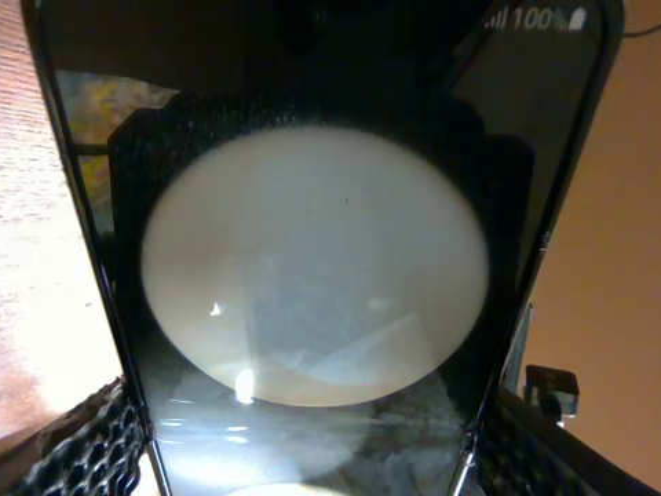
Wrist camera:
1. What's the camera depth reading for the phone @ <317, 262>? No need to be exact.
About 3 inches from the camera.
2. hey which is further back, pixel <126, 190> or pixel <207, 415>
Pixel <207, 415> is further.
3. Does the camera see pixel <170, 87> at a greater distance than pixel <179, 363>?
No
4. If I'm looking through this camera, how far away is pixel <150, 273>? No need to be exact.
The depth is 3 inches.
